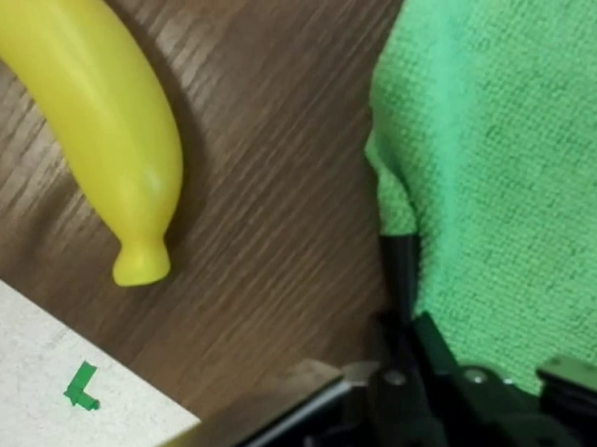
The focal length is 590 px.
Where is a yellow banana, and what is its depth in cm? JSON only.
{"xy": [116, 137], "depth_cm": 15.3}
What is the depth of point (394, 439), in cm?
9.9
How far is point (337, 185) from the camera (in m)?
0.179
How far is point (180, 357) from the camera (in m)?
0.194
